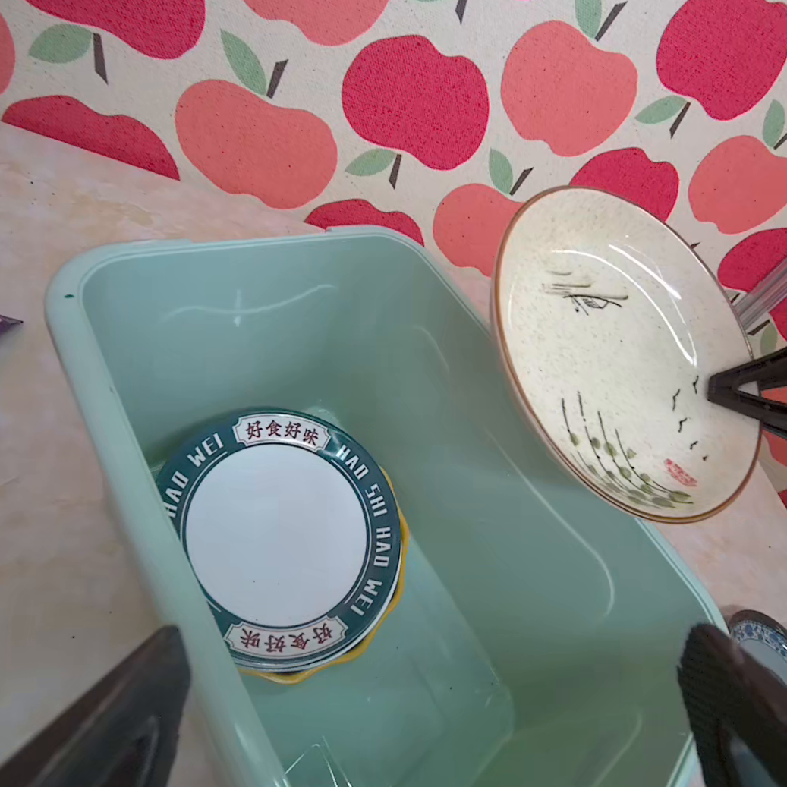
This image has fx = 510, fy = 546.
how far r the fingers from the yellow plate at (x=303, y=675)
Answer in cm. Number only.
29.7
